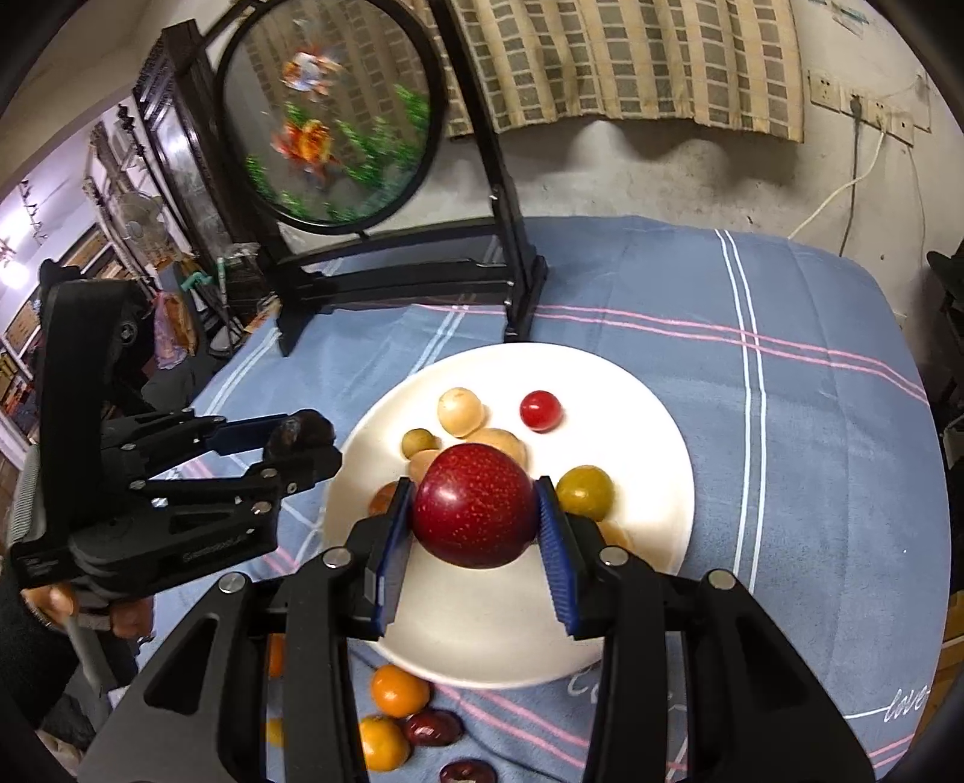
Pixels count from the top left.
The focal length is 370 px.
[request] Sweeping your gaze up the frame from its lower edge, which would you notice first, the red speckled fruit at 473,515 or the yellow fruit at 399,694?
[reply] the yellow fruit
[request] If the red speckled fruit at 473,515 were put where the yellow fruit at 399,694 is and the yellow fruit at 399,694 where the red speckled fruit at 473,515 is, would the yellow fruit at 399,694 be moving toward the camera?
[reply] yes
